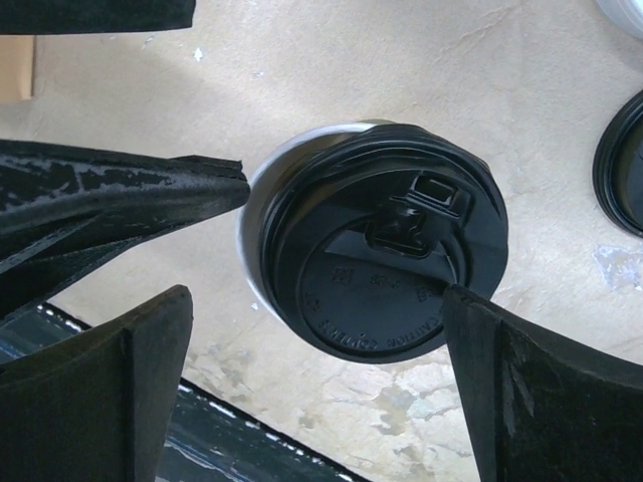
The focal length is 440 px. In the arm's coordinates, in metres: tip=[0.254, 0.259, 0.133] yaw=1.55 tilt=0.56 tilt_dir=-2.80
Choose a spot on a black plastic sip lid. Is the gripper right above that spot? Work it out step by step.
Black plastic sip lid: at (386, 230)
Where the gripper would land: (316, 292)
Error right in the picture ≈ 0.022 m
Error up in the picture ≈ 0.022 m
Picture right, in the arm's axes = (cos(yaw), sin(yaw)) = (cos(1.55), sin(1.55)) = (0.021, 1.000)
Picture up, in the arm's axes = (-sin(yaw), cos(yaw)) = (-1.000, 0.021)
Move = error right × picture right + error up × picture up = 0.022 × (0.021, 1.000) + 0.022 × (-1.000, 0.021) = (-0.022, 0.022) m
Goal = tip + move = (0.254, 0.259) + (-0.022, 0.022) = (0.232, 0.281) m
Distance to move = √((-0.022)² + 0.022²) = 0.031 m
Lined up (within 0.02 m)? 0.031 ≥ 0.02, so no
